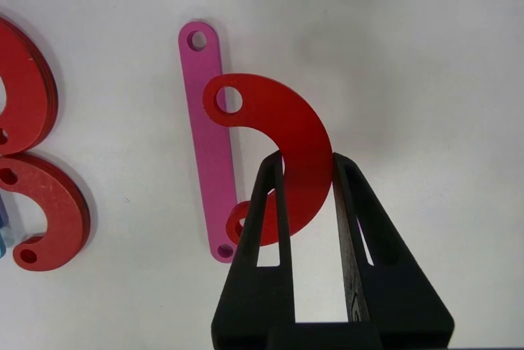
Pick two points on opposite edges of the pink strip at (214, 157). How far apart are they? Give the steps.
Actual size ≈ 12.9 cm
Opposite edges: (196, 21), (228, 262)
Size in pixels = √((228 − 196)² + (262 − 21)²) = 243 px
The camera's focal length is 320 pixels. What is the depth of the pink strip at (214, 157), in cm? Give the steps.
Distance from the camera = focal length × actual size ÷ size in pixels = 320 × 12.9 ÷ 243 = 17.0 cm
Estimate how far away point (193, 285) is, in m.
0.20
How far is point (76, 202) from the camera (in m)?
0.18
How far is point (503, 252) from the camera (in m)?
0.19
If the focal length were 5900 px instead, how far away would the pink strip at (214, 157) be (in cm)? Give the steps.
Distance from the camera = focal length × actual size ÷ size in pixels = 5900 × 12.9 ÷ 243 = 313.2 cm
